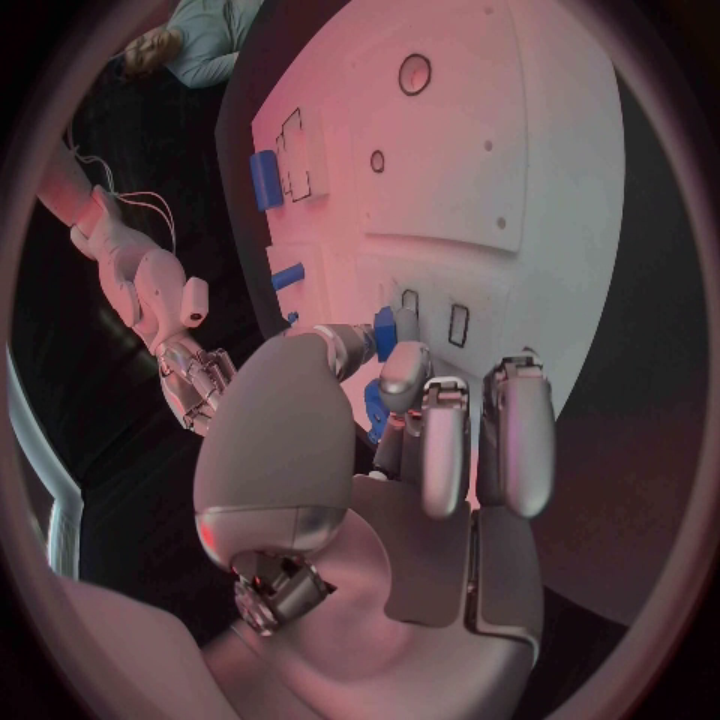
<question>Estimate how far from the lens point (425,303) is. [inches]</question>
<answer>Roughly 5 inches from the viewpoint.</answer>
<question>What is the distance between the camera and point (411,225)? [inches]</question>
<answer>The depth is 4 inches.</answer>
<question>depth of point (446,368)
[inches]</question>
<answer>6 inches or so.</answer>
